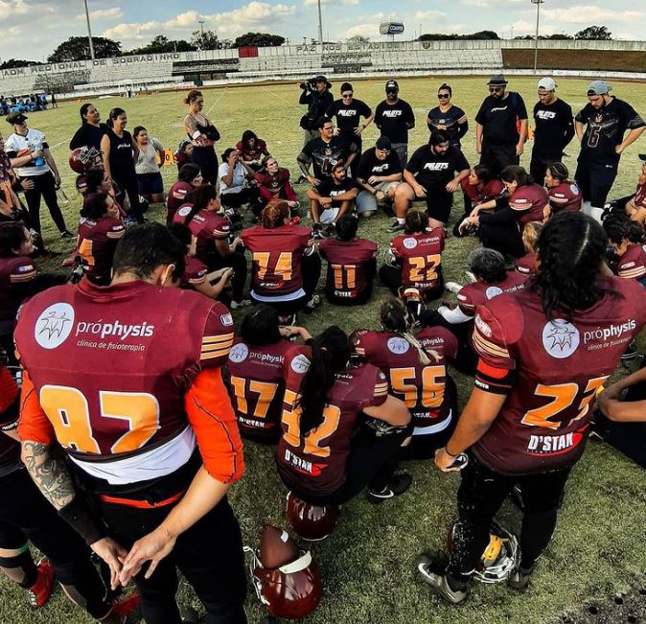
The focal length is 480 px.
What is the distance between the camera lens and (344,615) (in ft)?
9.38

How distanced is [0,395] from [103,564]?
1262 mm

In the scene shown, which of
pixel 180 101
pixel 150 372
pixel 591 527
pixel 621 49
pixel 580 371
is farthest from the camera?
pixel 621 49

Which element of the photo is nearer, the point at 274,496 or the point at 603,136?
the point at 274,496

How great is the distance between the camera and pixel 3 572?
3.30 m

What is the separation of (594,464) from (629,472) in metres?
0.24

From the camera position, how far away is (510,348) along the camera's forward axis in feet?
6.75

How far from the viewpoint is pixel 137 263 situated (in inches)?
70.9

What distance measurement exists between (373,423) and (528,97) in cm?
2648

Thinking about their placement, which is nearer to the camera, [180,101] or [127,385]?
[127,385]

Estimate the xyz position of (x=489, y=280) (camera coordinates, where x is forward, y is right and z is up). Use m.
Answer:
(4.43, 1.54, 0.29)

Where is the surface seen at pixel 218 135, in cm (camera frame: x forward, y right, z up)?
(1012, -222, 373)

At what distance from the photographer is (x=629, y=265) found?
4625 millimetres

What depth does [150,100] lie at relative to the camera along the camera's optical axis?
33.8 m

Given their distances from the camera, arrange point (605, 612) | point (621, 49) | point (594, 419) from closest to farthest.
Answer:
1. point (605, 612)
2. point (594, 419)
3. point (621, 49)

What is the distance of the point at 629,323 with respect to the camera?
2.13 metres

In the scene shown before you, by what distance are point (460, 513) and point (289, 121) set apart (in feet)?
64.9

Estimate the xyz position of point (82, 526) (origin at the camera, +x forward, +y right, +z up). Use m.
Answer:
(1.95, -0.98, -0.88)

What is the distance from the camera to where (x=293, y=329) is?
4.73 metres

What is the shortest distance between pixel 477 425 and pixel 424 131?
51.0 feet

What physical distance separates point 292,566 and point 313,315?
12.5 ft

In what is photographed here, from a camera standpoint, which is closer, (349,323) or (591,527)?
(591,527)

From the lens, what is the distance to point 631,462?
383 centimetres
